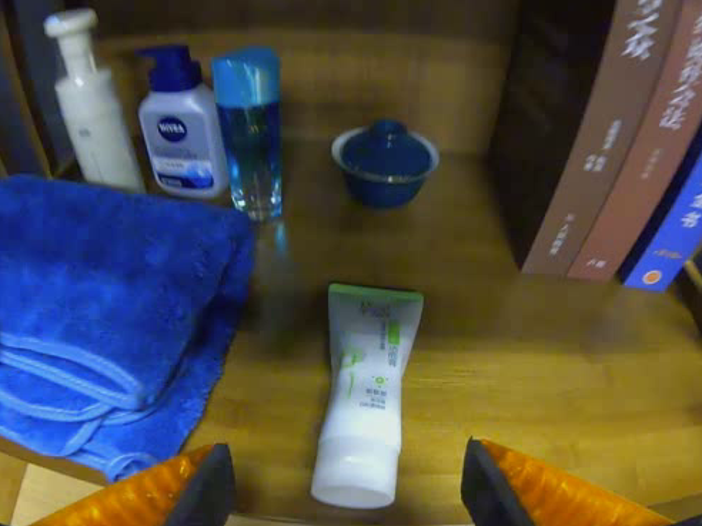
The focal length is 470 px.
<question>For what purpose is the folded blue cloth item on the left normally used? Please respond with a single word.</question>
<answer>Drying</answer>
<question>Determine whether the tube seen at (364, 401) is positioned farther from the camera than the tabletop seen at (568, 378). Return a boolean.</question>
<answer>false</answer>
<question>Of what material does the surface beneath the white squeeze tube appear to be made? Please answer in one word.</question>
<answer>Wood</answer>
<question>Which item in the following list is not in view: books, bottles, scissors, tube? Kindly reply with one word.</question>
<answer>Scissors</answer>
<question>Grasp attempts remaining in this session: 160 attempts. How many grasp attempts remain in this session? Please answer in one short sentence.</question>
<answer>There are 160 grasp attempts remaining in this session.</answer>
